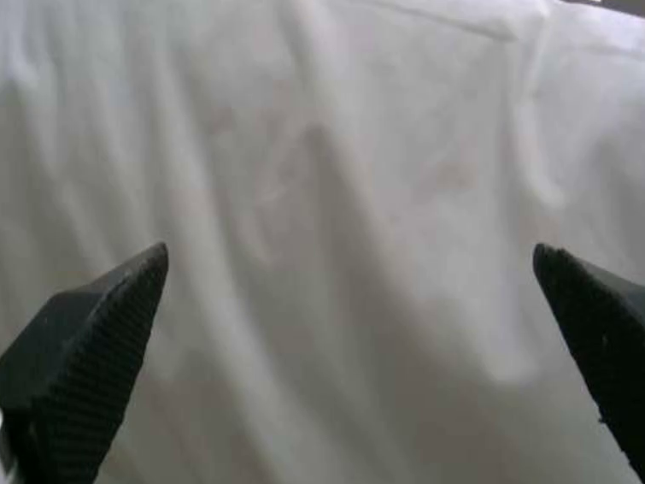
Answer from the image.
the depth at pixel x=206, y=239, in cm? It's about 24.2 cm away.
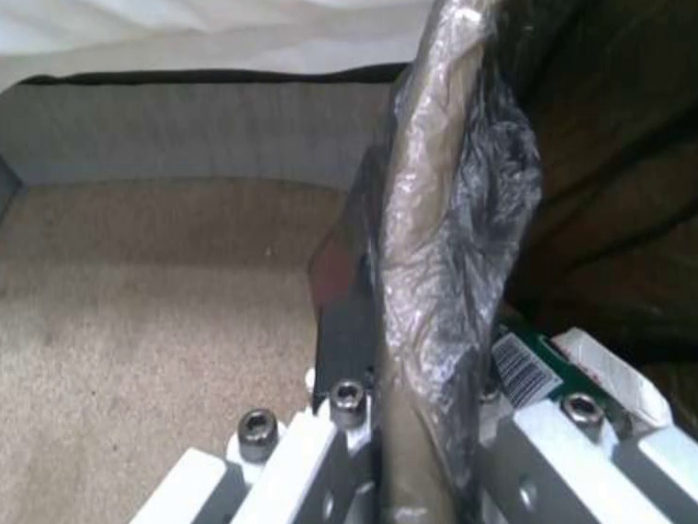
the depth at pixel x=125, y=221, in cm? It's about 60.0 cm away.
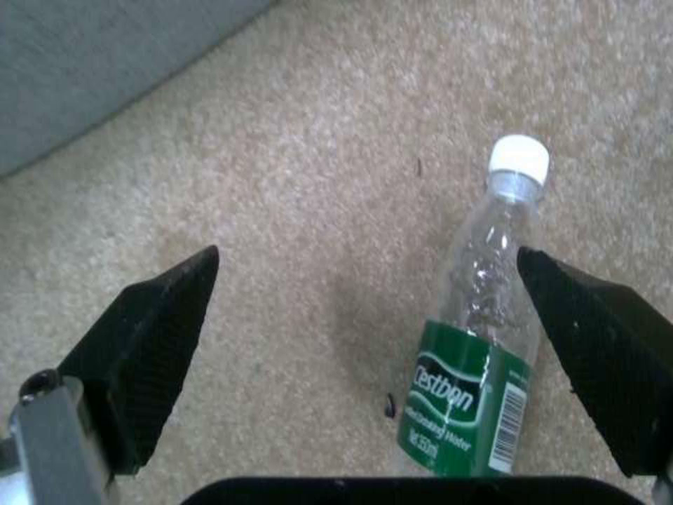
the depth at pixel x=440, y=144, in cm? It's about 24.1 cm away.
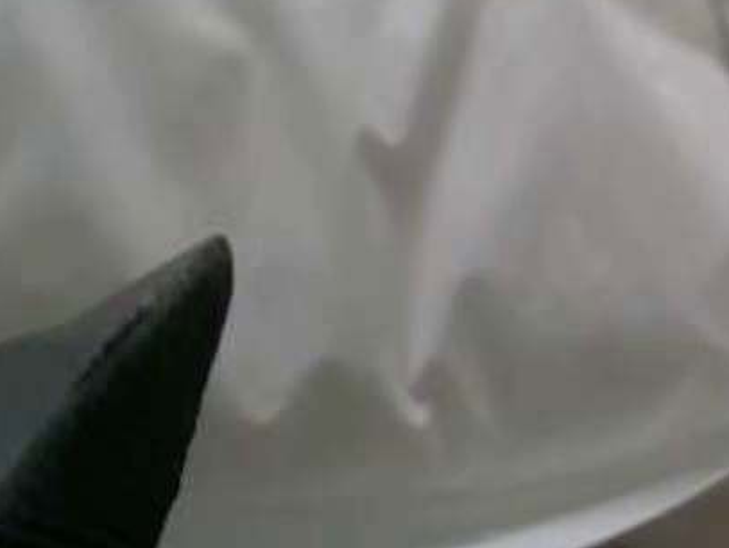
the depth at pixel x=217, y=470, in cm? It's about 26.0 cm away.
